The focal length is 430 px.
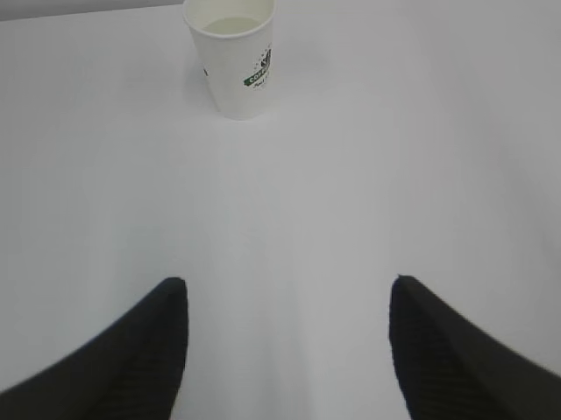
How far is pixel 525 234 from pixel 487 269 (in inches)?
2.02

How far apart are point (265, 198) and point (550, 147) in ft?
0.944

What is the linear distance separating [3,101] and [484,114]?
526mm

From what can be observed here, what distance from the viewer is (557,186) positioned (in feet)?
1.323

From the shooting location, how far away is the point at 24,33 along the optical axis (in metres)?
0.560

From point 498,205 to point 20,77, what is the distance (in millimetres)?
537

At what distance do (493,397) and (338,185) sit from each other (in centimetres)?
34.8

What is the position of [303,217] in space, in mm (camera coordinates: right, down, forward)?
(21, 20, 391)

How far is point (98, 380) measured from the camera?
0.072 m

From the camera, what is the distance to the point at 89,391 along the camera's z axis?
6.8 centimetres

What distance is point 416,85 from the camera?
488 millimetres

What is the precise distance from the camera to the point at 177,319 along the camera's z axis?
10.9 cm

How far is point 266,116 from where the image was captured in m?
0.467

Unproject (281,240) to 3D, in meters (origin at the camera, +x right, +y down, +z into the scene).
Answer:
(0.001, 0.039, 0.379)

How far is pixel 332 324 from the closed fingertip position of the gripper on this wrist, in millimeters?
229

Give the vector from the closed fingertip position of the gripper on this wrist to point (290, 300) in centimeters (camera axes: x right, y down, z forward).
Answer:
(0.6, 5.3, 22.7)

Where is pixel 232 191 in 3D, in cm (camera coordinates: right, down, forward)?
(-4.6, -0.4, 41.1)

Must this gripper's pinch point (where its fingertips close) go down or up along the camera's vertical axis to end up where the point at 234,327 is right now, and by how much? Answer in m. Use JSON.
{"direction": "down", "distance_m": 0.071}

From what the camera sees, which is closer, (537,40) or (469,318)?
(469,318)

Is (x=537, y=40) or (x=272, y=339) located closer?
(x=272, y=339)

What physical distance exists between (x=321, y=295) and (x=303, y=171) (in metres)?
0.129

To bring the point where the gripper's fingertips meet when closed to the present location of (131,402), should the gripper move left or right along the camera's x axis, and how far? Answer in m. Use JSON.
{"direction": "left", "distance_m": 0.030}

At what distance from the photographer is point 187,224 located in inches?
15.37

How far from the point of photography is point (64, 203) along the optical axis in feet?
1.336

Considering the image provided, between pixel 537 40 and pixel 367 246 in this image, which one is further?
pixel 537 40
